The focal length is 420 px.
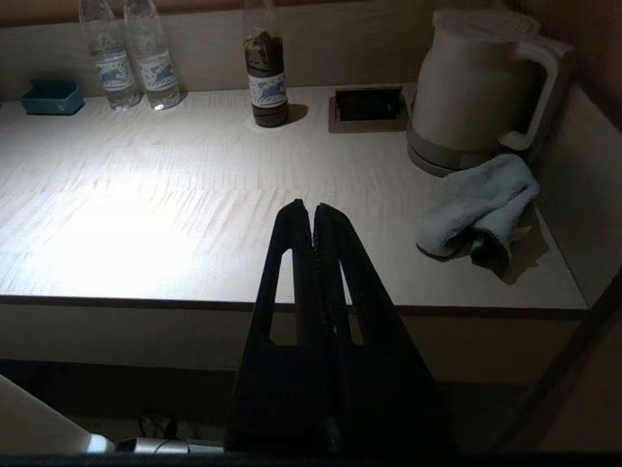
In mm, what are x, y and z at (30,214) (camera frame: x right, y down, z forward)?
(-423, -29, 597)

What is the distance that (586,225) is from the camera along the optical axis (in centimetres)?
45.4

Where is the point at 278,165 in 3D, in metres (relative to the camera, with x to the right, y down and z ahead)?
(-0.053, -0.106, 0.655)

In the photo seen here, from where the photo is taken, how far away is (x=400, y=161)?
0.642m

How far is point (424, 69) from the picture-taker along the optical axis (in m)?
0.572

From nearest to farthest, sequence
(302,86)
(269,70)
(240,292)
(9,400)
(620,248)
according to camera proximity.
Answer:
(9,400) → (620,248) → (240,292) → (269,70) → (302,86)

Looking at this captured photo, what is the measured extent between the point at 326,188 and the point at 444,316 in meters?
0.246

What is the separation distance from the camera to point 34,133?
0.775 metres

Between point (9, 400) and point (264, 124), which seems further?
point (264, 124)

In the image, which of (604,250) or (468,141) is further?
(468,141)

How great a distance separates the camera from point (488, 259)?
1.596 ft

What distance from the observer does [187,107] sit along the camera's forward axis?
2.651ft

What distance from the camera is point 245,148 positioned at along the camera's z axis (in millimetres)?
693

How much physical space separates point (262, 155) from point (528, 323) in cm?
43.9

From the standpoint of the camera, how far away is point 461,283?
1.567 ft

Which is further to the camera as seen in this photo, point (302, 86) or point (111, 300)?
point (302, 86)

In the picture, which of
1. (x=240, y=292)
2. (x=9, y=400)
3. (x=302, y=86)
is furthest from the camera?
(x=302, y=86)

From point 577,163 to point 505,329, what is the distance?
0.639 feet

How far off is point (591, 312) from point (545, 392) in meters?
0.175

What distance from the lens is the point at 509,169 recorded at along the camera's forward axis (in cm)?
49.0

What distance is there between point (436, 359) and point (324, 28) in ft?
1.929

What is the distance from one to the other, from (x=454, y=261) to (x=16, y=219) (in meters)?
0.613

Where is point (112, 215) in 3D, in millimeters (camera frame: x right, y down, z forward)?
(-289, -27, 587)
